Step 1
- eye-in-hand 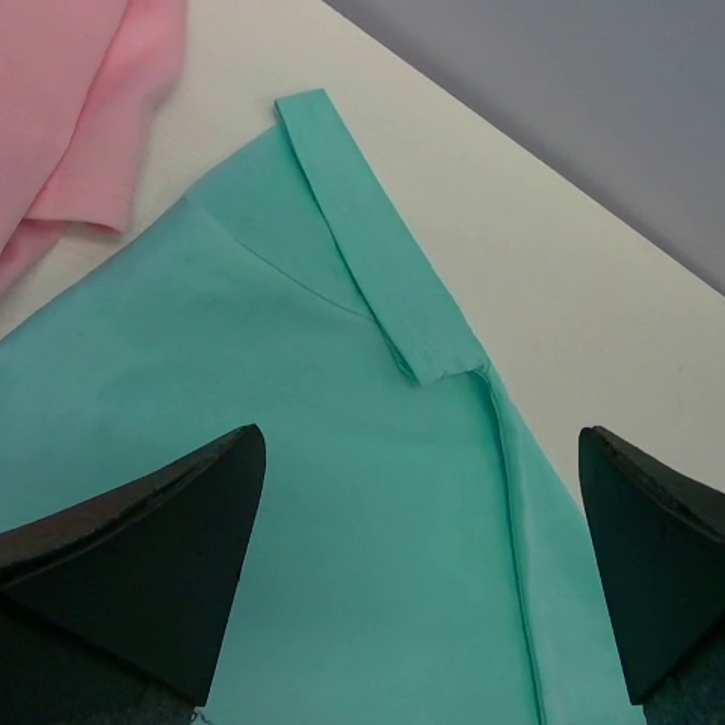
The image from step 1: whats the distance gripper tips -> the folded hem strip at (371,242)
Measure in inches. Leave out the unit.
7.6
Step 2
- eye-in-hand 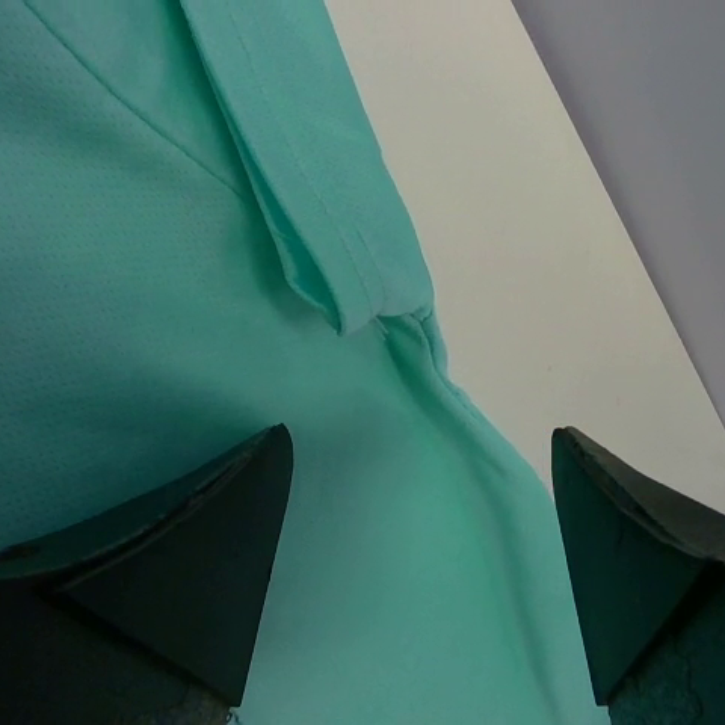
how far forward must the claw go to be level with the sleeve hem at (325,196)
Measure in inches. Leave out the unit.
2.1
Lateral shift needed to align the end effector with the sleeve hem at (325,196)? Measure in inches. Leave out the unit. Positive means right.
-1.0
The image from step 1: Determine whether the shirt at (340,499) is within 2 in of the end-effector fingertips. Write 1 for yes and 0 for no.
0
